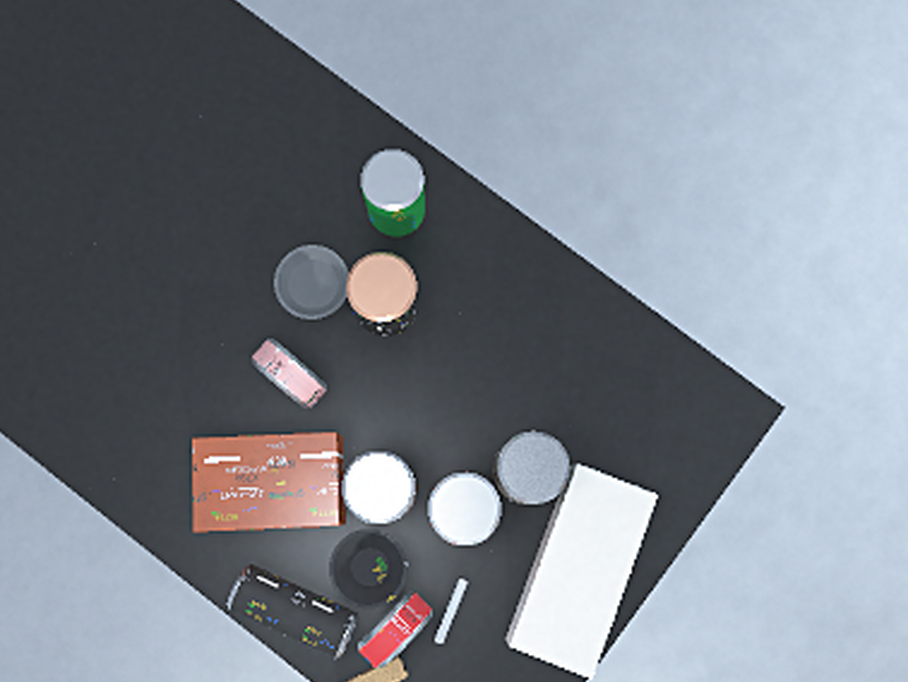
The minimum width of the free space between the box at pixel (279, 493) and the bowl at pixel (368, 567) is 0.5 inches.
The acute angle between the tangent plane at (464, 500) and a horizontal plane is 0°.
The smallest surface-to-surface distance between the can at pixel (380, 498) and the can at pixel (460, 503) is 0.7 inches.
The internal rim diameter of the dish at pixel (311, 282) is 3.0 inches.
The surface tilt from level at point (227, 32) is 0°.
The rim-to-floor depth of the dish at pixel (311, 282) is 0.5 inches.
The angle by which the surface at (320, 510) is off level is 0°.
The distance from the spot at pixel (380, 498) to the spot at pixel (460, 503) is 3.2 inches.
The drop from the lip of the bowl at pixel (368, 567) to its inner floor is 1.2 inches.
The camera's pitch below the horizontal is 81°.
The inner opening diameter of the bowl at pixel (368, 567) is 3.0 inches.
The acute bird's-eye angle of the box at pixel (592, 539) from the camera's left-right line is 69°.
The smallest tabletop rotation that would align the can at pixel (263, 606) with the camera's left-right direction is 24°.
